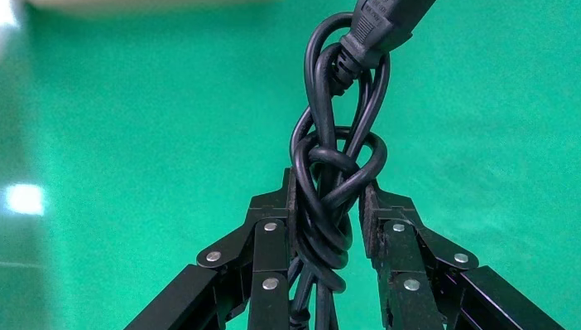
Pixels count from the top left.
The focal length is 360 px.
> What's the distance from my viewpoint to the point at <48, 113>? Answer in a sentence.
The distance from the camera to the point at <48, 113> is 13.0 inches.
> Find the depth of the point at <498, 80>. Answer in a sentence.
The camera sees the point at <498, 80> at a depth of 10.3 inches.
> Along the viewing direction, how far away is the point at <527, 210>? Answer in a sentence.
The z-distance from the camera to the point at <527, 210> is 10.7 inches.
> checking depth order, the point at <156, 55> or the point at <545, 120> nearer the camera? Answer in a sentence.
Between the point at <156, 55> and the point at <545, 120>, the one more in the foreground is the point at <545, 120>.
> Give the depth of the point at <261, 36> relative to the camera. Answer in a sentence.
Judging by eye, the point at <261, 36> is 11.3 inches from the camera.
